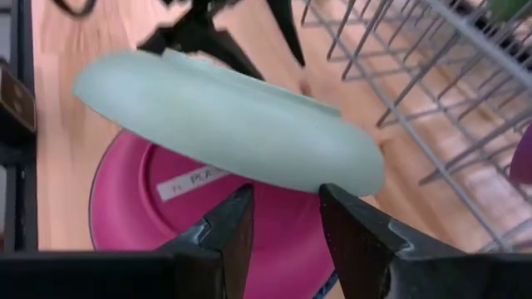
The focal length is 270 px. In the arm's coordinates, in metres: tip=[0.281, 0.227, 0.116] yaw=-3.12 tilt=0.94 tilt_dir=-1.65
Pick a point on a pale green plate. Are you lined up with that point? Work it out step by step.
Pale green plate: at (311, 158)
Where the gripper would land if lowered vertically: (260, 256)
Gap right in the image ≈ 0.004 m
Gap up in the image ≈ 0.009 m
Image right, in the arm's axes = (cos(yaw), sin(yaw)) = (cos(-3.12), sin(-3.12)) = (-1.000, -0.022)
Image up, in the arm's axes = (-sin(yaw), cos(yaw)) = (0.022, -1.000)
Move = gap right · image right + gap up · image up = 0.004 · (-1.000, -0.022) + 0.009 · (0.022, -1.000) = (-0.004, -0.009) m
New position = tip + move = (0.281, 0.227) + (-0.004, -0.009) = (0.277, 0.218) m
Distance to move = √((-0.004)² + (-0.009)²) = 0.010 m
Lined up (within 0.02 m)? 0.010 < 0.02, so yes
